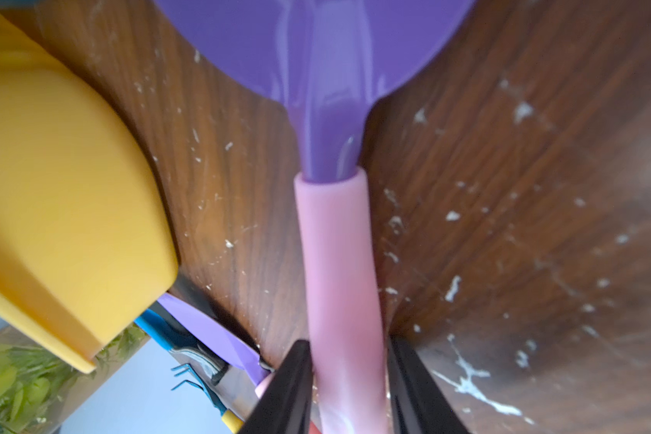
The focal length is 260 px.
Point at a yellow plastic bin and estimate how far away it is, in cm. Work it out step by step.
Location: (68, 262)
Edges: (68, 70), (68, 362)
Size in the image = 362 − 70 = 292 px
Physical size ≈ 12.5 cm
Depth = focal length × physical size / size in the image = 260 × 12.5 / 292 = 11.1 cm
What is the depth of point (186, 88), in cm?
8.2
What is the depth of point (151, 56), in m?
0.08
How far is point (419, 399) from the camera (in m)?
0.07
